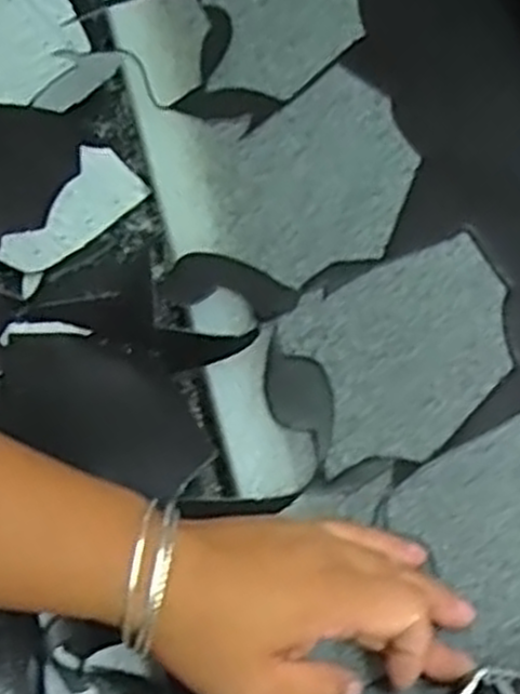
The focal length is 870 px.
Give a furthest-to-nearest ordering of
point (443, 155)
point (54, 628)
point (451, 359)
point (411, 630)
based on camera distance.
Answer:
point (443, 155)
point (451, 359)
point (54, 628)
point (411, 630)

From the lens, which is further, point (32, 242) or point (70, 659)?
point (32, 242)

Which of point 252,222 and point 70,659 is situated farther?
point 252,222

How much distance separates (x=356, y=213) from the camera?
0.496 metres

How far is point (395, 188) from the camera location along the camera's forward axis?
0.503 metres

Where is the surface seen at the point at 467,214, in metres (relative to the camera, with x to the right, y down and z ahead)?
(0.116, -0.074, 0.490)

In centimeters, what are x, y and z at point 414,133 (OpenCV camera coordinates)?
(9.1, -12.6, 51.9)

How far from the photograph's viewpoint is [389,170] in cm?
50.7

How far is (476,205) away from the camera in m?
0.493

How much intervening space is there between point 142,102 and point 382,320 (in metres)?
0.198

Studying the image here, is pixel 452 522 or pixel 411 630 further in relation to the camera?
pixel 452 522

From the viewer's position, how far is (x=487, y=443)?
437 millimetres

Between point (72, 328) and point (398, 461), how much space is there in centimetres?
19.1

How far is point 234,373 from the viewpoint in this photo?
448 mm

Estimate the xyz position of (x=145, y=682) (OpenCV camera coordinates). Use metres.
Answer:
(-0.054, 0.159, 0.403)

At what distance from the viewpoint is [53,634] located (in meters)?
0.396

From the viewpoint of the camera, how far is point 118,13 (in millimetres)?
547

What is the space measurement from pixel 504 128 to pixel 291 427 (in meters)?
0.217

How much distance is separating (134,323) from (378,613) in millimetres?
214

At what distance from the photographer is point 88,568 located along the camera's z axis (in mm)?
325

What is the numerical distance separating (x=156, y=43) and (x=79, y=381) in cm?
21.9

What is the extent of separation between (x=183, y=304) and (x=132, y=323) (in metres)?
0.031

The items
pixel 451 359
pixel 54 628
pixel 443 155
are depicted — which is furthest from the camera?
pixel 443 155
